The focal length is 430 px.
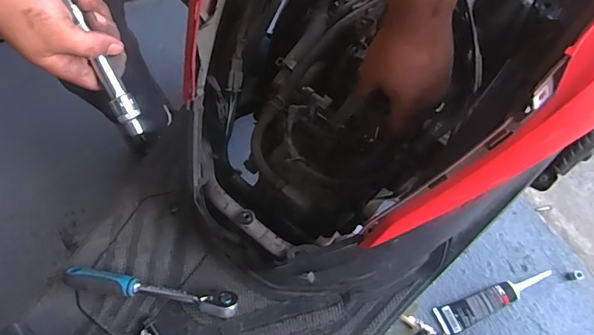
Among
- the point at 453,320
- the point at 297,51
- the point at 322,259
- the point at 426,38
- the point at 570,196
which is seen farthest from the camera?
the point at 570,196

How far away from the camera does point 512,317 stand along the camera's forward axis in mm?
870

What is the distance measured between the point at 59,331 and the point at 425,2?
621 mm

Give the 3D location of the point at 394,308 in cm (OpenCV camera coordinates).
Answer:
(12.3, 17.8, 55.7)

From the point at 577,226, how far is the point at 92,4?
98.9cm

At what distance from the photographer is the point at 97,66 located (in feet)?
1.261

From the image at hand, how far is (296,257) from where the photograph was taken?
1.567 feet

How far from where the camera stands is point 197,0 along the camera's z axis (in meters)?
0.397

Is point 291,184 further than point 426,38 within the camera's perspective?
Yes

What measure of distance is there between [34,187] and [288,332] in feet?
2.306

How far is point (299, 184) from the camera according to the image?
19.83 inches

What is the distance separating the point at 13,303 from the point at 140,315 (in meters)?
0.441

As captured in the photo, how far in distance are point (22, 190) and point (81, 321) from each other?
1.592 feet

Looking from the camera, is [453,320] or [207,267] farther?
[453,320]

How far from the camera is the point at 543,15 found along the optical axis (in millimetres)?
369

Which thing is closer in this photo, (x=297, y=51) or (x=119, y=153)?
(x=297, y=51)

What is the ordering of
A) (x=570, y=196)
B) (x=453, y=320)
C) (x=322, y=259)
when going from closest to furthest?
(x=322, y=259) → (x=453, y=320) → (x=570, y=196)

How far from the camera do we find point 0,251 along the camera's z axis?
2.929 feet

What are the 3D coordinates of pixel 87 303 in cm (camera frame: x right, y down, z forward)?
(-29.5, 19.1, 60.3)

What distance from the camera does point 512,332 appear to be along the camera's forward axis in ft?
2.830

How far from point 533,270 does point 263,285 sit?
61.5cm

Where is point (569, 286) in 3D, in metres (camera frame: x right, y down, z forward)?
(0.541, 0.236, 0.882)

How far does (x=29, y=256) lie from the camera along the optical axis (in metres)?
0.890
